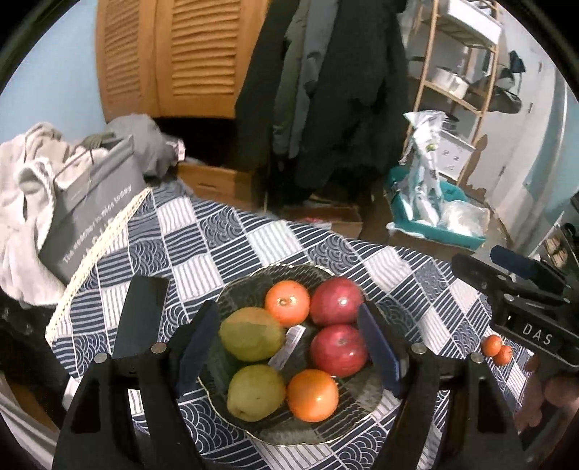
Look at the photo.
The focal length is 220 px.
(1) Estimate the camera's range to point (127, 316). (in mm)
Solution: 261 mm
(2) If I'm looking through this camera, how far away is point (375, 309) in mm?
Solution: 103 mm
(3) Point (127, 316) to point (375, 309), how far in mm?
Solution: 339 mm
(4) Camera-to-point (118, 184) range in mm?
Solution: 363 mm
